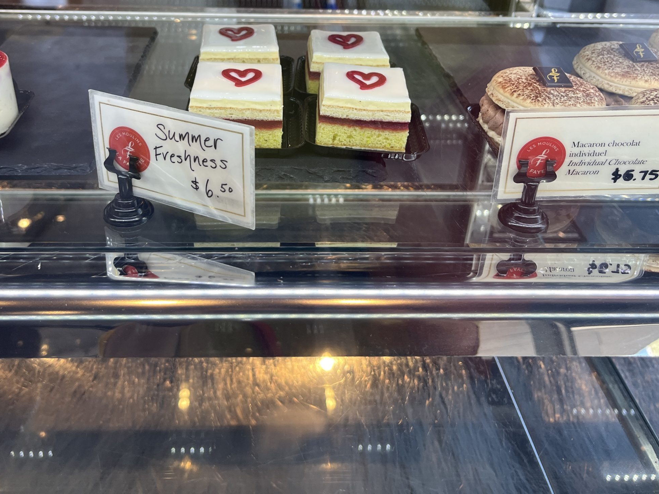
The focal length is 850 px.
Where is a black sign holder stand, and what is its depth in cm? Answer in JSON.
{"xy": [126, 198], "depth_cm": 44.3}
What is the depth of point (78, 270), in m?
0.410
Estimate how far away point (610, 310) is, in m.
0.404
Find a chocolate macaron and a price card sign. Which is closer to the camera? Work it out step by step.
Chocolate macaron: at (529, 97), depth ≈ 54.3 cm
Price card sign: at (593, 150), depth ≈ 42.4 cm
Compare the depths: 42.4 < 54.3
Closer to the camera: price card sign
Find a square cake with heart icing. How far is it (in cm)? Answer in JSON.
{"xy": [242, 97], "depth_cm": 54.7}
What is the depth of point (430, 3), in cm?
74.2
